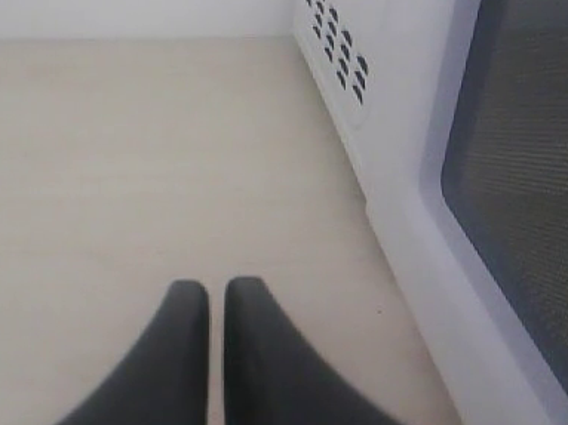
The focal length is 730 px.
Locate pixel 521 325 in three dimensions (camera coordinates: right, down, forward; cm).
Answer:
(8.9, 4.2, 29.1)

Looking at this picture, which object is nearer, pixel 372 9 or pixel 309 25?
pixel 372 9

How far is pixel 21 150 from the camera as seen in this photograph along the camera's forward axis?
1.632 ft

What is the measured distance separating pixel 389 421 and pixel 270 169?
43.3 centimetres

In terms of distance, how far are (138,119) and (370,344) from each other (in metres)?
0.264

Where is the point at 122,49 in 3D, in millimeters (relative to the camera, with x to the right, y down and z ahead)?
(-147, -149, 649)

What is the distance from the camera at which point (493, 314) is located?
304mm

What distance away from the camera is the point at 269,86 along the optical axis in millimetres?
612

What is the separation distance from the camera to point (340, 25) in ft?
1.634

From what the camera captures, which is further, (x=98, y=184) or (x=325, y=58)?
(x=325, y=58)

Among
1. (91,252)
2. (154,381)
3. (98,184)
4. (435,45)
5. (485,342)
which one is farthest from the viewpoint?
(98,184)

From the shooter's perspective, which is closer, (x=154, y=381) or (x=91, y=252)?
(x=154, y=381)

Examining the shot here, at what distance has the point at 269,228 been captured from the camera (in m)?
0.451

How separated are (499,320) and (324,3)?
31.9cm

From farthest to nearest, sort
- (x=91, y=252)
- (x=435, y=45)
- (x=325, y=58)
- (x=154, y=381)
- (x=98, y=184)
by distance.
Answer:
(x=325, y=58) > (x=98, y=184) > (x=91, y=252) > (x=435, y=45) > (x=154, y=381)

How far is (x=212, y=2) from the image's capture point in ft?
2.157

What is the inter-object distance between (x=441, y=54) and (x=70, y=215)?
239 millimetres

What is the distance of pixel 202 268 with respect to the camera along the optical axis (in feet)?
1.360

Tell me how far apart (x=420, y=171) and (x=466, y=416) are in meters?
0.117

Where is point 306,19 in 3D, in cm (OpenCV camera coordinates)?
(1.9, -16.0, 60.1)

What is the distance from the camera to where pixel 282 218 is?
461 mm

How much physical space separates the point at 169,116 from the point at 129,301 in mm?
207

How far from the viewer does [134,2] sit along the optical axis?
64.2cm
